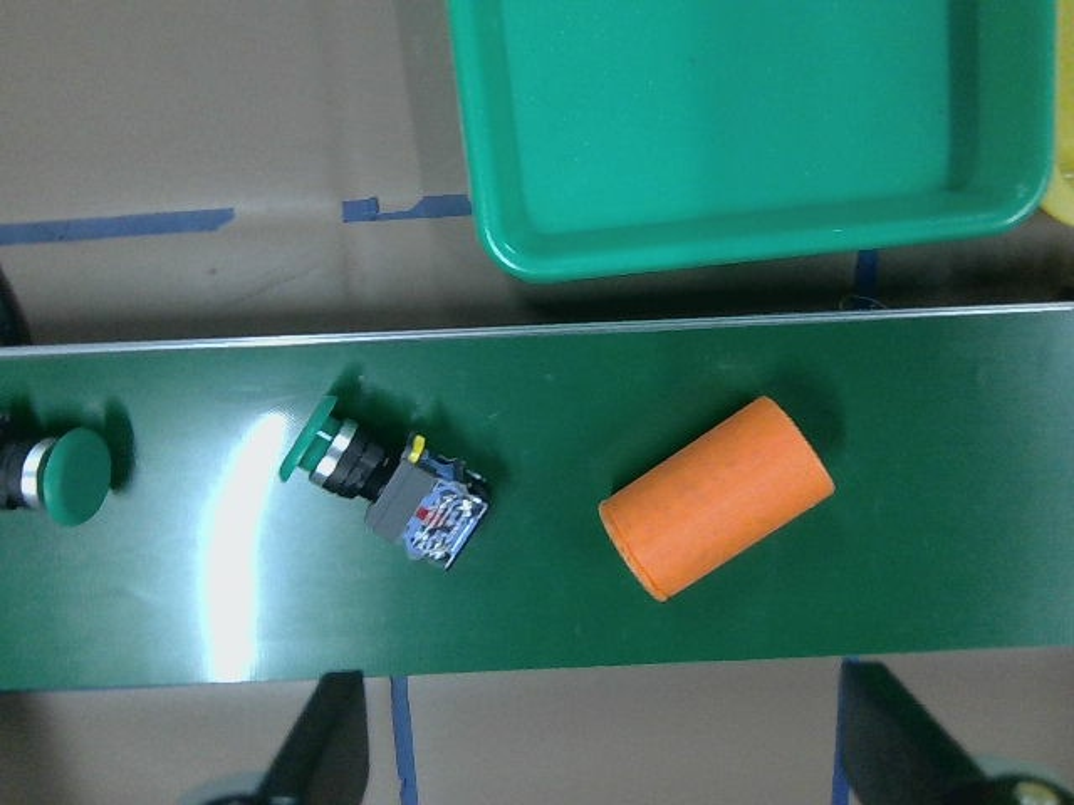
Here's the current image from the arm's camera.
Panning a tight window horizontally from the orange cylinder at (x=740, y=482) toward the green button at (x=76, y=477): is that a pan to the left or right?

left

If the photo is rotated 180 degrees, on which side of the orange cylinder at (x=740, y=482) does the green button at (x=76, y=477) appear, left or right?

right

